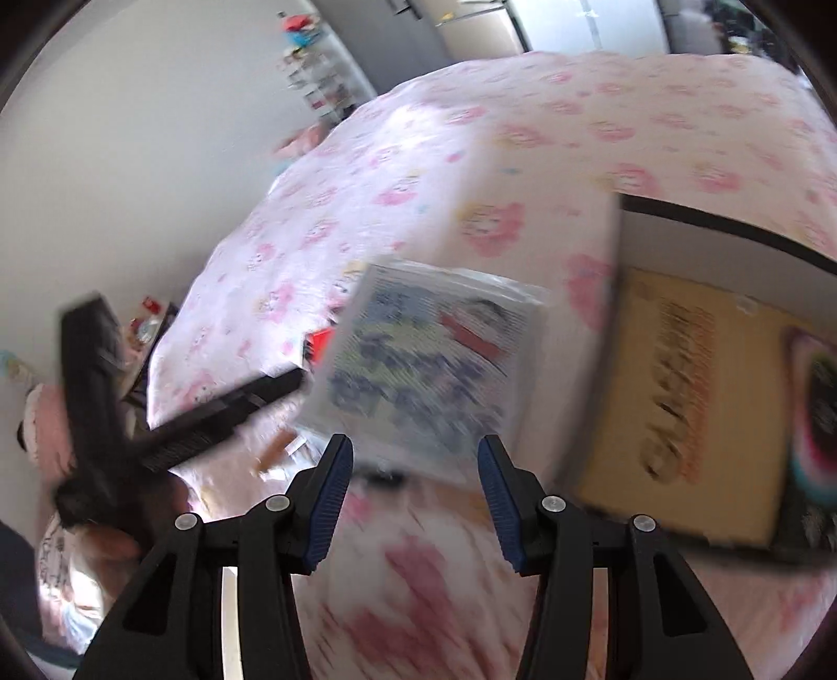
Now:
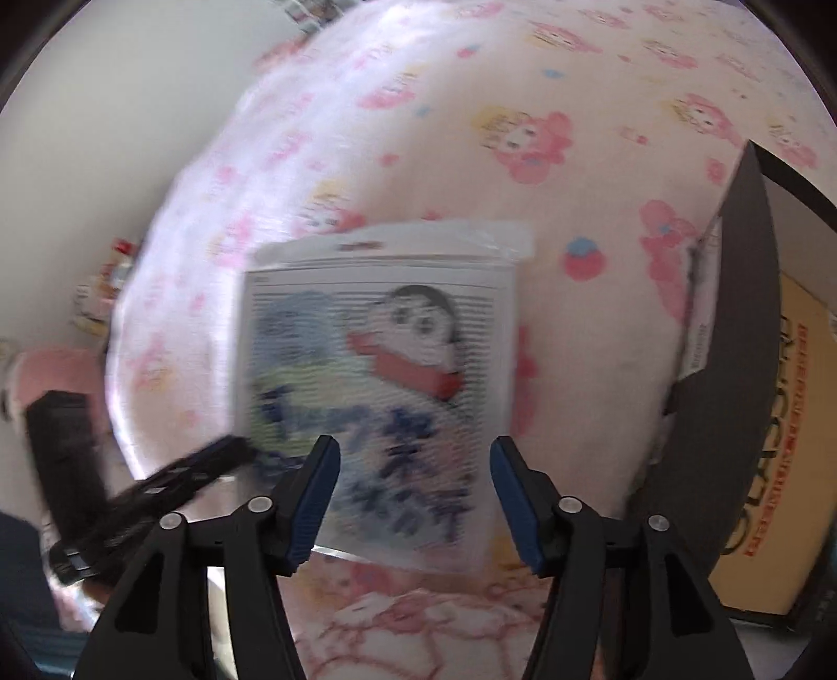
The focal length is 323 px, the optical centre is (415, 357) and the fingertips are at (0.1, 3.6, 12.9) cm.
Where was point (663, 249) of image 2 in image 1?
[584, 285]
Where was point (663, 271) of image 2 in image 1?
[583, 299]
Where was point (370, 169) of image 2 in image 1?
[386, 253]
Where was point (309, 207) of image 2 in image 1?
[340, 279]
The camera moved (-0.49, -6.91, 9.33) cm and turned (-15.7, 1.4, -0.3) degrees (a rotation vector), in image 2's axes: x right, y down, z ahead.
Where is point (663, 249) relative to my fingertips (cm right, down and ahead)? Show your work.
Match in image 1: (584, 285)
Lens distortion: too large to triangulate
Estimated depth ≈ 15.2 cm
Right of the camera ≈ 15.8 cm
Down from the camera ≈ -6.9 cm
From the fingertips = (right, down, depth) - fingertips = (15.8, -6.9, 15.2) - (0.1, 3.6, 12.9) = (15.7, -10.5, 2.3) cm
Between the fingers? no
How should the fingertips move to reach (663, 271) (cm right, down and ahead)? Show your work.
Match in image 1: (583, 299)
Lens distortion: too large to triangulate
Estimated depth ≈ 15.0 cm
Right of the camera ≈ 15.3 cm
Down from the camera ≈ -5.3 cm
From the fingertips = (right, down, depth) - fingertips = (15.3, -5.3, 15.0) - (0.1, 3.6, 12.9) = (15.2, -8.9, 2.1) cm
Between the fingers? no
